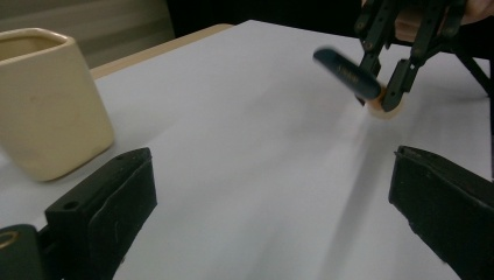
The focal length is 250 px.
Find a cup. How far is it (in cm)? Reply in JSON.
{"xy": [50, 105], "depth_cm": 19.9}
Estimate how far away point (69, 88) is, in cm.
20.7
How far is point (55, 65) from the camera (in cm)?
19.3
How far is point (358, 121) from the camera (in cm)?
30.0
